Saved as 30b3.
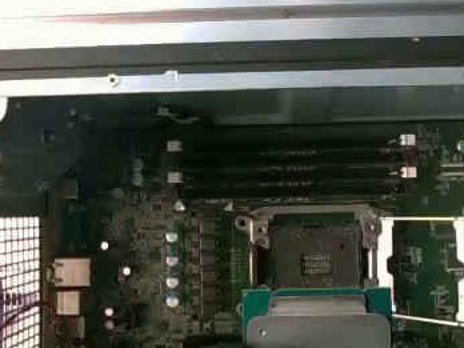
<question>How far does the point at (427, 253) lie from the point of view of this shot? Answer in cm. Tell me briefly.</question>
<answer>Estimated at 33.2 centimeters.</answer>
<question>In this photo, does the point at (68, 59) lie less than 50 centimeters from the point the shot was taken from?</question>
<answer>yes</answer>
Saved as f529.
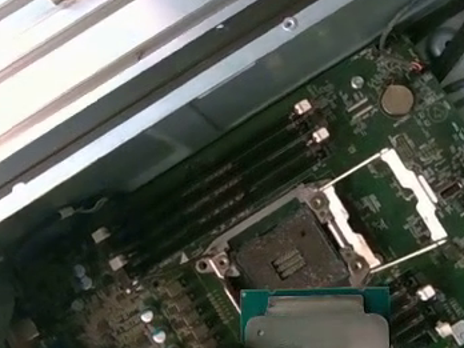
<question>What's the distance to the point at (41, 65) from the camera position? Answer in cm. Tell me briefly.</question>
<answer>Approximately 38.6 centimeters.</answer>
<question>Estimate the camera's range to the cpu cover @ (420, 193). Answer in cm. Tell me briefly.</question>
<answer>Roughly 32.1 centimeters from the viewpoint.</answer>
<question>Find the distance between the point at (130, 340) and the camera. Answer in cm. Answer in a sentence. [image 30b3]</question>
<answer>The point at (130, 340) sits about 35.1 centimeters away.</answer>
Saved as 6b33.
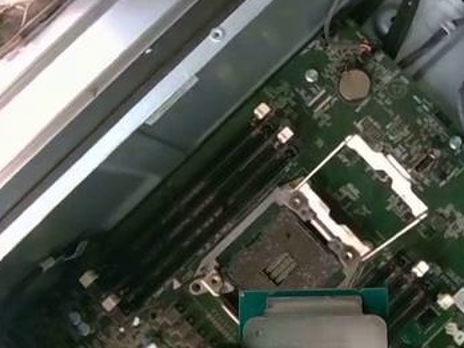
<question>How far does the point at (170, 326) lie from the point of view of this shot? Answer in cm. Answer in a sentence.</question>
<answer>The camera is 33.9 centimeters from the point at (170, 326).</answer>
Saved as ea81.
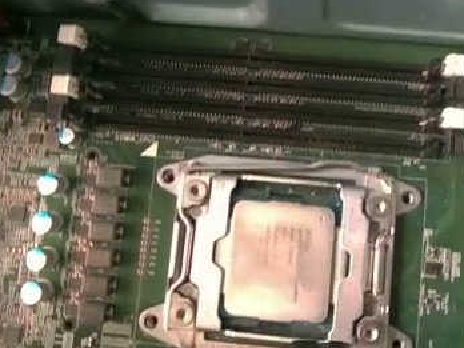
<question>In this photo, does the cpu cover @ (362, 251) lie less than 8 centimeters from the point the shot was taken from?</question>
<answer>no</answer>
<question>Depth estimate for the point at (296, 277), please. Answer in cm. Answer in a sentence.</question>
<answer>Its depth is about 19.4 centimeters.</answer>
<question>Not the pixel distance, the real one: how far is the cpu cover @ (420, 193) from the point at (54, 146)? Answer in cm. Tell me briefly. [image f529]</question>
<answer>22.0 centimeters</answer>
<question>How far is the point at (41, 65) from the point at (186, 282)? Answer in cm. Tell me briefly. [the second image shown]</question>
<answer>Roughly 18.4 centimeters.</answer>
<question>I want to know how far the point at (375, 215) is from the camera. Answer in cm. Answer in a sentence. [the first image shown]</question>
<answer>The depth is 33.2 centimeters.</answer>
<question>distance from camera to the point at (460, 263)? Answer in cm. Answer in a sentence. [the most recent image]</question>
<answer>It's 19.5 centimeters away.</answer>
